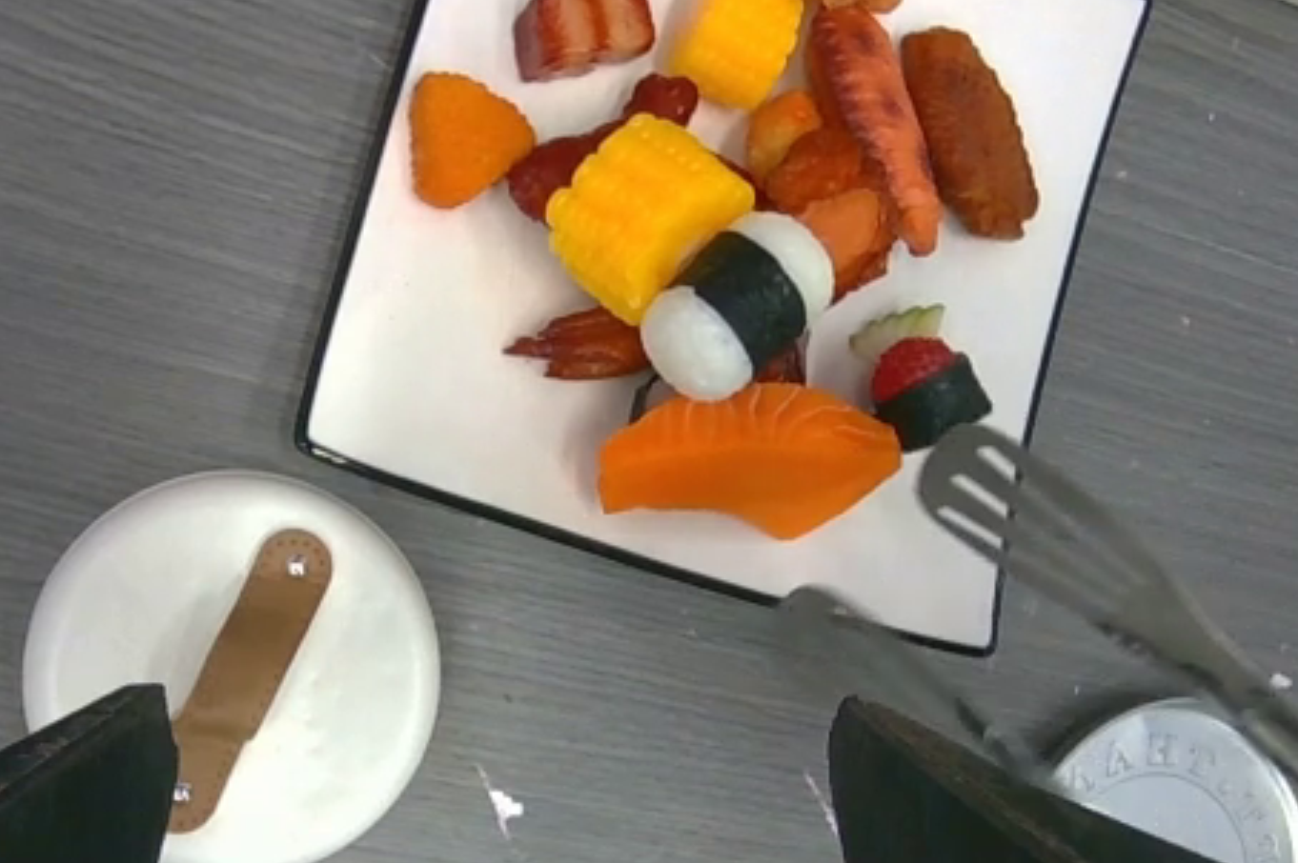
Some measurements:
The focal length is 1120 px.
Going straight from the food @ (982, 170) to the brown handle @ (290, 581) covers 23.4 cm.
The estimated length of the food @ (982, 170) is 6.5 cm.
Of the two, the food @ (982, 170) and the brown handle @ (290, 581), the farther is the food.
